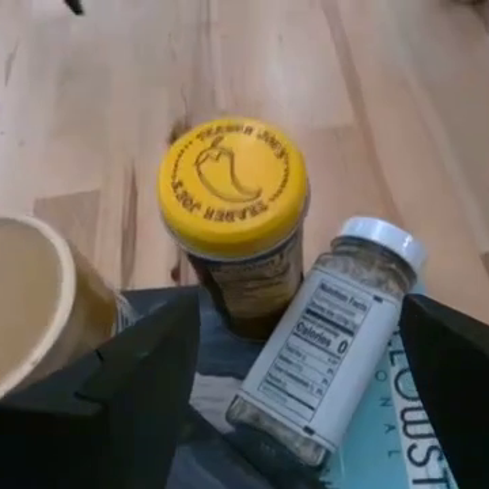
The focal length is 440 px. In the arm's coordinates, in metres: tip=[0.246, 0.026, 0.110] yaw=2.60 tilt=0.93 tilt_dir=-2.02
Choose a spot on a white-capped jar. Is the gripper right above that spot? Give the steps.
White-capped jar: at (326, 341)
Spot straight below the gripper: (310, 389)
Gap right in the image ≈ 0.008 m
Gap up in the image ≈ 0.019 m
Image right, in the arm's axes = (cos(yaw), sin(yaw)) = (cos(2.60), sin(2.60)) = (-0.857, 0.516)
Image up, in the arm's axes = (-sin(yaw), cos(yaw)) = (-0.516, -0.857)
Move = gap right * image right + gap up * image up = 0.008 * (-0.857, 0.516) + 0.019 * (-0.516, -0.857) = (-0.017, -0.012) m
Target = tip + move = (0.246, 0.026) + (-0.017, -0.012) = (0.229, 0.014) m
Distance to move = sqrt((-0.017)^2 + (-0.012)^2) = 0.021 m
Lined up (within 0.02 m)? 0.021 >= 0.02, so no
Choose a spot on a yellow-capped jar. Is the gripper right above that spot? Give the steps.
Yellow-capped jar: at (234, 178)
Spot straight below the gripper: (310, 389)
Gap right in the image ≈ -0.019 m
Gap up in the image ≈ 0.048 m
Image right, in the arm's axes = (cos(yaw), sin(yaw)) = (cos(2.60), sin(2.60)) = (-0.857, 0.516)
Image up, in the arm's axes = (-sin(yaw), cos(yaw)) = (-0.516, -0.857)
Move = gap right * image right + gap up * image up = -0.019 * (-0.857, 0.516) + 0.048 * (-0.516, -0.857) = (-0.008, -0.051) m
Target = tip + move = (0.246, 0.026) + (-0.008, -0.051) = (0.238, -0.025) m
Distance to move = sqrt((-0.008)^2 + (-0.051)^2) = 0.052 m
Lined up (within 0.02 m)? 0.052 >= 0.02, so no
